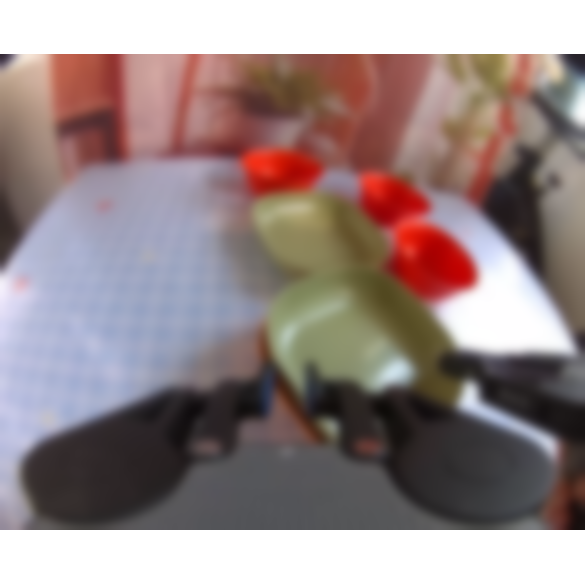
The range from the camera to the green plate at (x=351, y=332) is 214 millimetres.
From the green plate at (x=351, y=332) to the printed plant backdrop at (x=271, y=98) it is 482 millimetres.
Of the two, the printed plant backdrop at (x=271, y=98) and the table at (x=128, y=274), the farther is the printed plant backdrop.
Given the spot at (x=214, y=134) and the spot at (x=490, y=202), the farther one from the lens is the spot at (x=490, y=202).
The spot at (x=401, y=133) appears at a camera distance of 518 millimetres.
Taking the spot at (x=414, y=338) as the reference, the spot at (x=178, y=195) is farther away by 122 millimetres.
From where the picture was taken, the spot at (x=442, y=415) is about 71 millimetres away.
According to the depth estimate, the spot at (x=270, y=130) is 487 millimetres from the camera.
